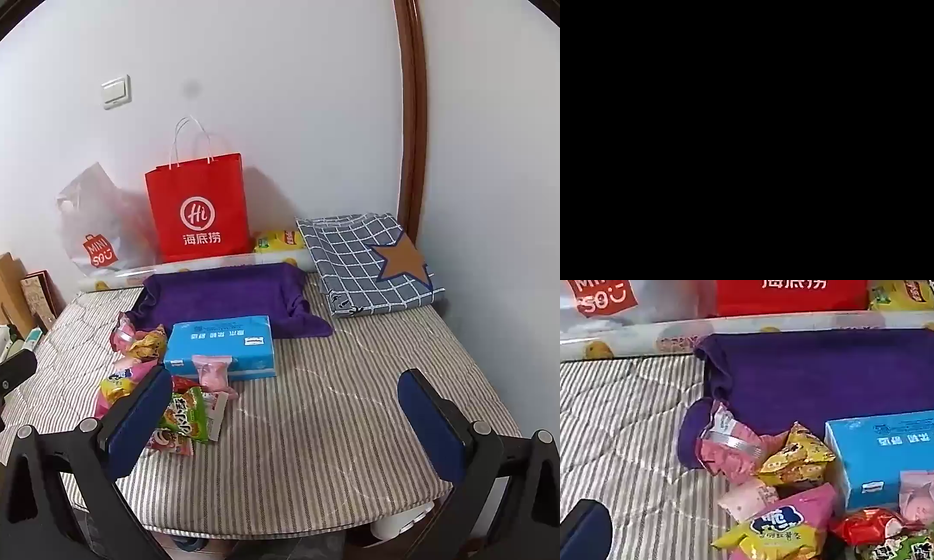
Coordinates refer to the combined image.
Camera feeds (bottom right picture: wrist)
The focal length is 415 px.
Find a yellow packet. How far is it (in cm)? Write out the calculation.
Position in the image: (795, 460)
Edges: (781, 488), (820, 440)
Size in pixels = √((820 - 781)² + (488 - 440)²) = 62 px
Actual size ≈ 5.3 cm
Distance = focal length × actual size / size in pixels = 415 × 5.3 / 62 = 35.5 cm
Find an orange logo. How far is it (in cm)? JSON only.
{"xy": [602, 288], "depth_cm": 53.1}
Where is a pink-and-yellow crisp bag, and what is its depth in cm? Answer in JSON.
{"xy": [787, 556], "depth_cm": 26.6}
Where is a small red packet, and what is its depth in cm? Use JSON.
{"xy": [867, 524], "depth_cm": 29.8}
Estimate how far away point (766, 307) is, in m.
0.620
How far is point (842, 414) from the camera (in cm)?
47.9
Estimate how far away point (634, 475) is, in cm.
39.6
